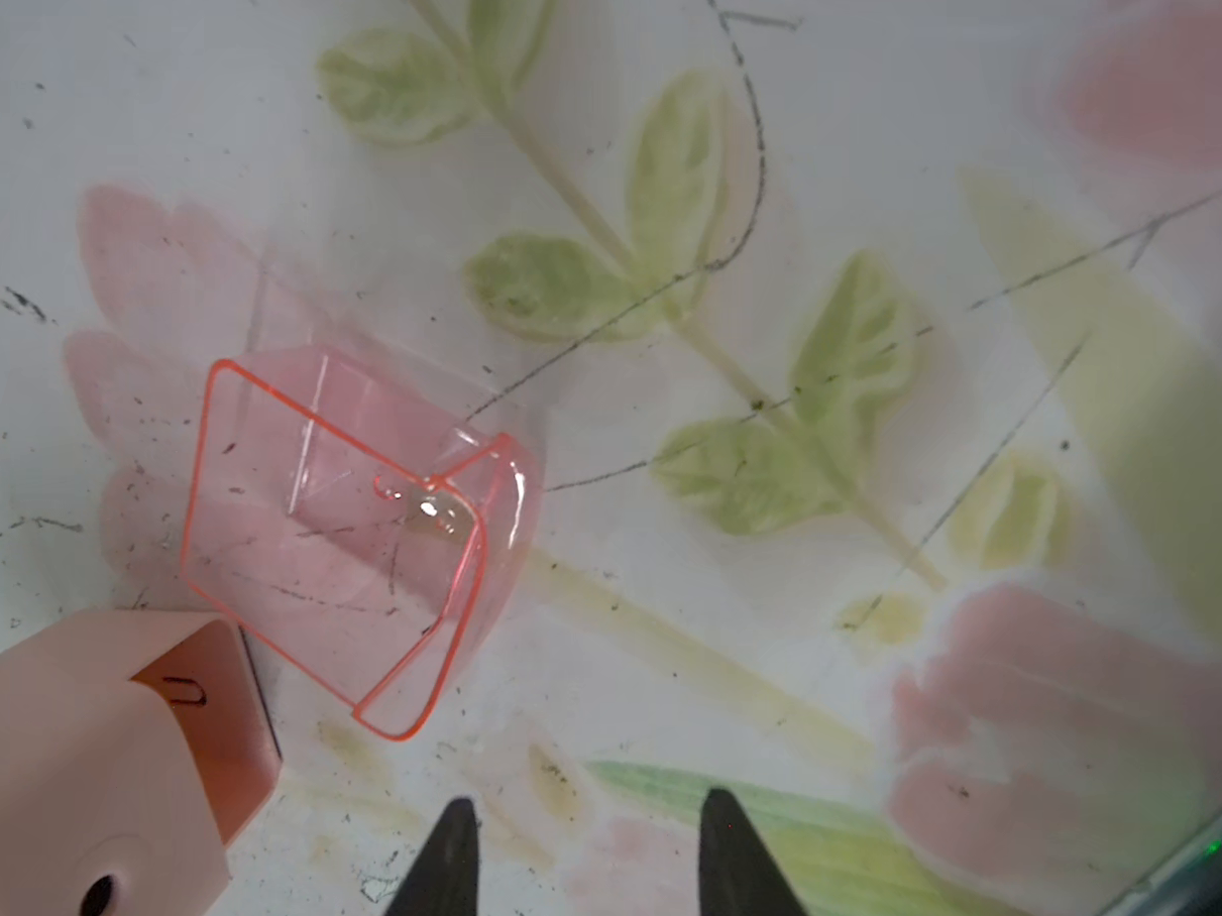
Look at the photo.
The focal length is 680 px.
The pencil sharpener at pixel <359, 525> is approximately 0.084 meters in width.
The distance from the camera to the pencil sharpener at pixel <359, 525> comes out to 0.160 meters.
